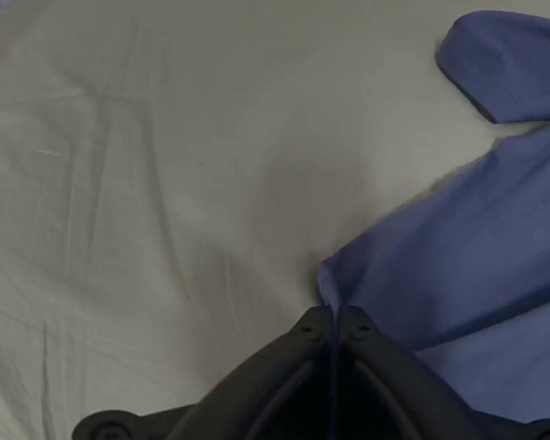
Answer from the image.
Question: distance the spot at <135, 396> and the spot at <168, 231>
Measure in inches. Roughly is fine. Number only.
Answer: 3

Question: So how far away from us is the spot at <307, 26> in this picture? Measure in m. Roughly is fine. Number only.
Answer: 0.19

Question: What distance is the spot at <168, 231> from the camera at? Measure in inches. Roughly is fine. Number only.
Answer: 6

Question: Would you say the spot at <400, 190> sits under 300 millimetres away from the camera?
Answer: Yes.

